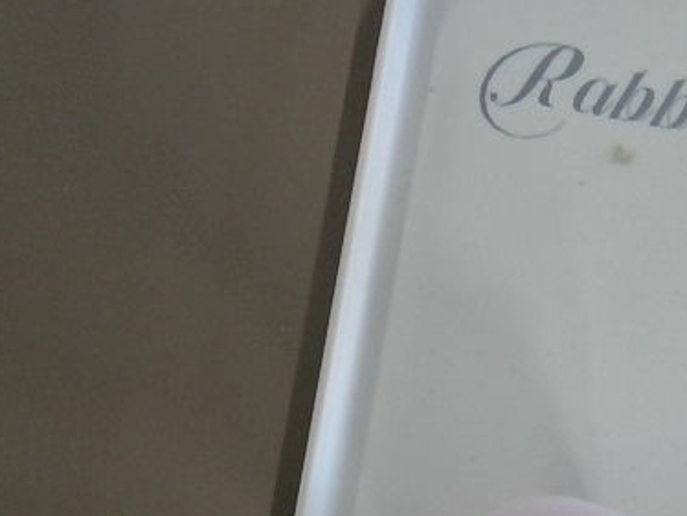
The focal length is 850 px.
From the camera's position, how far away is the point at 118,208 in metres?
0.231

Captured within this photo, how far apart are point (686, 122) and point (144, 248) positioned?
0.151 metres

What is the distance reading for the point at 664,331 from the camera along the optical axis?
228mm

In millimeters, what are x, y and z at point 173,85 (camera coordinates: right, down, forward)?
(-45, -46, 234)

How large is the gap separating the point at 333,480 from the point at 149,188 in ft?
0.301

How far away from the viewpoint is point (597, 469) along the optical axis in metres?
0.225

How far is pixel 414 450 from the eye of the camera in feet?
0.741

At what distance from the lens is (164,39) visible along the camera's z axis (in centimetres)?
23.4

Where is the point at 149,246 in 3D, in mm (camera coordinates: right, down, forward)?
(-51, -3, 231)

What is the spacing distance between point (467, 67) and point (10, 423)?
0.154m

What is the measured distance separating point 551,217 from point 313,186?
0.214 feet

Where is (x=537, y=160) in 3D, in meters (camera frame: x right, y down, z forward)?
(0.053, -0.027, 0.231)

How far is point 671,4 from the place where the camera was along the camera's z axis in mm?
234

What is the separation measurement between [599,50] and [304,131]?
0.084 meters

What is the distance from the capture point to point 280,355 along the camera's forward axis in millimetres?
229

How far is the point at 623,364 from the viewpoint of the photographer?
0.746 ft

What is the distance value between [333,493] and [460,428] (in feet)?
0.123

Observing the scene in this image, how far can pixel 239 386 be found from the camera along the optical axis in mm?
228
